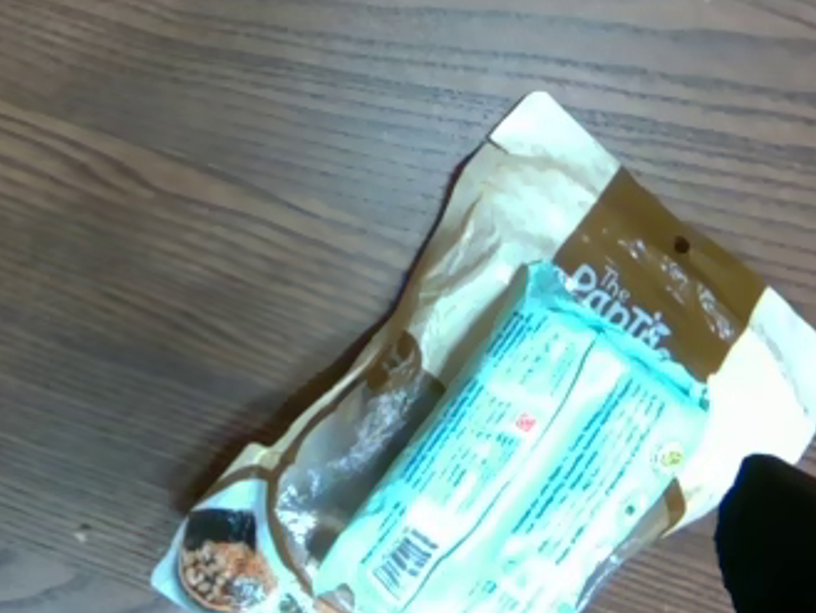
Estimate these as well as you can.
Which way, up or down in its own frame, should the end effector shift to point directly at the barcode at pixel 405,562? It's down in the gripper's frame.
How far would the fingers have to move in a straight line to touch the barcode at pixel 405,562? Around 18.1 centimeters to the barcode at pixel 405,562.
